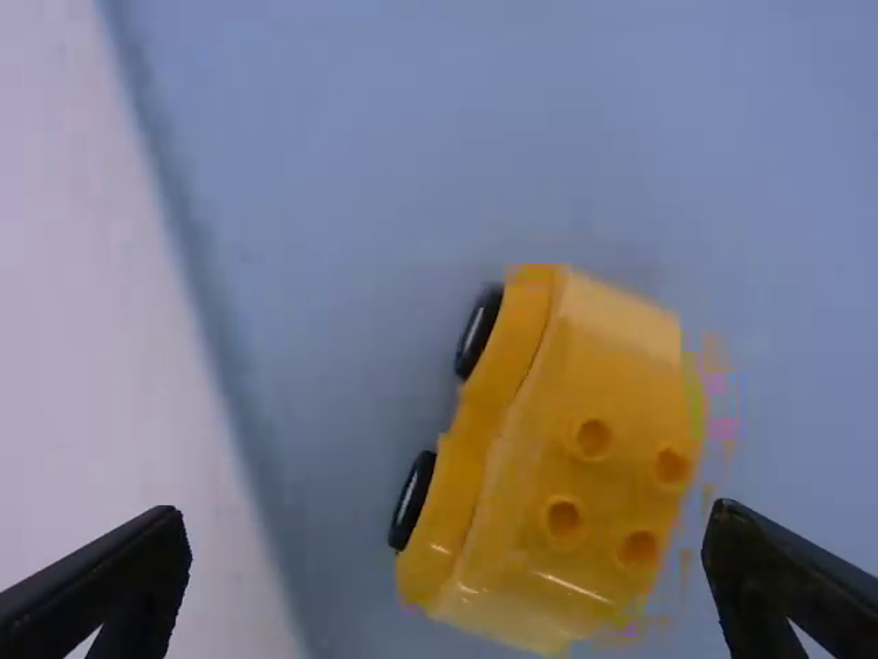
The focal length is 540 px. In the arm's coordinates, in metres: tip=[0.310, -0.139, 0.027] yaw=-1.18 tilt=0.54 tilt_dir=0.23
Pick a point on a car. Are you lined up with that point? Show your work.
Car: at (531, 529)
Spot straight below the gripper: (425, 475)
Error right in the picture ~ 0.017 m
Error up in the picture ~ -0.001 m
Picture right, in the arm's axes = (cos(yaw), sin(yaw)) = (cos(-1.18), sin(-1.18)) = (0.381, -0.925)
Picture up, in the arm's axes = (-sin(yaw), cos(yaw)) = (0.925, 0.381)
Move = error right * picture right + error up * picture up = 0.017 * (0.381, -0.925) + (-0.001) * (0.925, 0.381) = (0.006, -0.016) m
Target = tip + move = (0.310, -0.139) + (0.006, -0.016) = (0.316, -0.155) m
Length of the move = sqrt(0.006**2 + (-0.016)**2) = 0.017 m
Lined up (within 0.02 m)? 0.017 < 0.02, so yes
